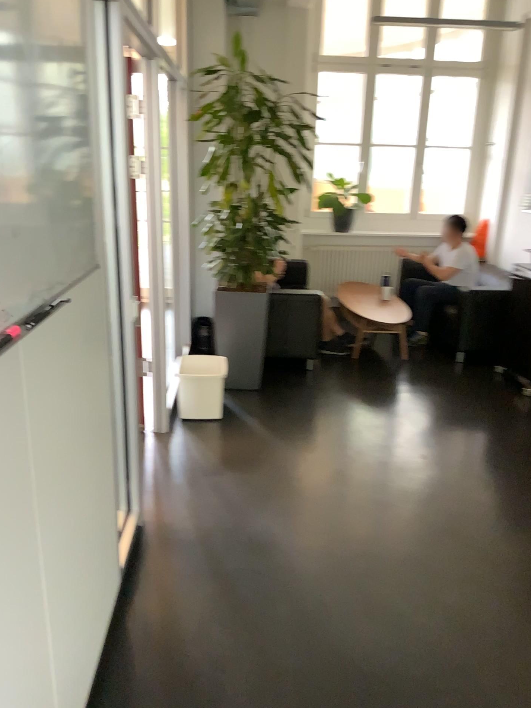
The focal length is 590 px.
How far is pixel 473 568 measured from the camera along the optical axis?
251cm

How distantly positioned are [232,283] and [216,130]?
3.34 ft

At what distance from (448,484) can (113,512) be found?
184cm

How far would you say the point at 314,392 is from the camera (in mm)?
4368

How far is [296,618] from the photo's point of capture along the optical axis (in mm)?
2196

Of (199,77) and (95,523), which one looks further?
(199,77)

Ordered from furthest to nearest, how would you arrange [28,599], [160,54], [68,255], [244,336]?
[244,336]
[160,54]
[68,255]
[28,599]

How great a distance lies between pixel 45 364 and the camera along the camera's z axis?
139 cm

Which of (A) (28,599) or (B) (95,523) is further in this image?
(B) (95,523)

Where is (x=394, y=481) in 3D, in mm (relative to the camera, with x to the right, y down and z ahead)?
(686, 678, 3162)

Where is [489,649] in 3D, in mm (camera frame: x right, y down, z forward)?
(780, 1027, 2083)

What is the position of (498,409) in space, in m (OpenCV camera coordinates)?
(1.65, 0.39, 4.21)

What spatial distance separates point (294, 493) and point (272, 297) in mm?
1940

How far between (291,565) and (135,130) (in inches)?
80.5

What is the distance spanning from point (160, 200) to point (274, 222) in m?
1.05

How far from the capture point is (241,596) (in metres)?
2.30

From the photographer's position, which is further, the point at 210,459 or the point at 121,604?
the point at 210,459

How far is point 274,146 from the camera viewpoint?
3.82 m

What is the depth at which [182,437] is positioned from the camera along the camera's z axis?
362 cm

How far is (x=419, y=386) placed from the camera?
4566mm

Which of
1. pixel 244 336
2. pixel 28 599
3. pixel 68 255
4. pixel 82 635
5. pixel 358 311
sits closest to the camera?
pixel 28 599

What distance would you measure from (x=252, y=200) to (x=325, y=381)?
1.48m

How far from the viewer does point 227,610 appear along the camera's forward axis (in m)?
2.23
